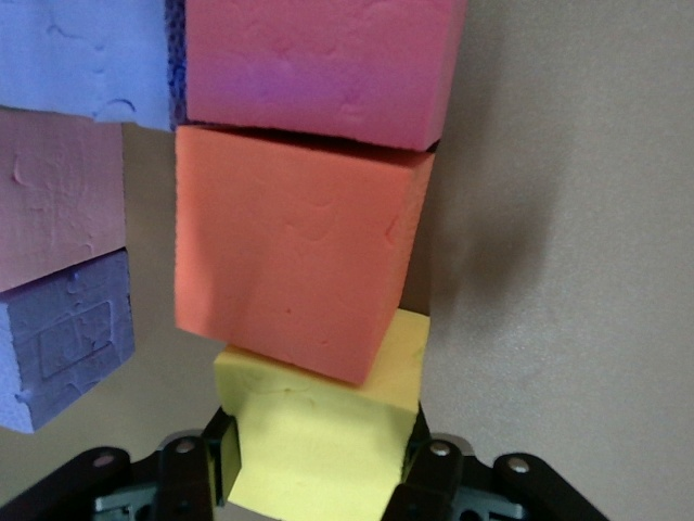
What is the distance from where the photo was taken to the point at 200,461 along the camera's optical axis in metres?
0.11

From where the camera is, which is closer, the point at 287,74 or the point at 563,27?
the point at 287,74

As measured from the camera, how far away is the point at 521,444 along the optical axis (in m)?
0.17

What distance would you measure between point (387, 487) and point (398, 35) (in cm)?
12.1

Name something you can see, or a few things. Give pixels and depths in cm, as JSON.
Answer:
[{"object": "red-pink block", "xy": [315, 65], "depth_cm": 9.1}, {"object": "orange block", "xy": [287, 261], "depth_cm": 10.8}, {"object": "purple block", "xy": [60, 342], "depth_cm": 16.8}, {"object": "yellow block", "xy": [325, 434], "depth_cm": 12.4}]

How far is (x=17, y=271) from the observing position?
14.4 centimetres

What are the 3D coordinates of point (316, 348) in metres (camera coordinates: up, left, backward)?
(-0.023, 0.009, -0.114)

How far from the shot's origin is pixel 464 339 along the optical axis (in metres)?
0.17

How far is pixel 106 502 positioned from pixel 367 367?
0.07m

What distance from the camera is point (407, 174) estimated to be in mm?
95

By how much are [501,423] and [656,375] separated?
0.06 m

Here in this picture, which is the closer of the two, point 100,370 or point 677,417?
point 677,417

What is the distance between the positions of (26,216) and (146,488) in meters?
0.10

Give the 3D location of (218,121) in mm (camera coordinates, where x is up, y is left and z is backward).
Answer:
(35, 32, -101)

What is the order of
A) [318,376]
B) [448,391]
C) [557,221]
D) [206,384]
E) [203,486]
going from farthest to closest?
1. [206,384]
2. [448,391]
3. [557,221]
4. [318,376]
5. [203,486]

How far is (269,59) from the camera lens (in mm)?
93

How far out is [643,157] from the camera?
0.13 m

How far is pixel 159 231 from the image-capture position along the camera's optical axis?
18.7 cm
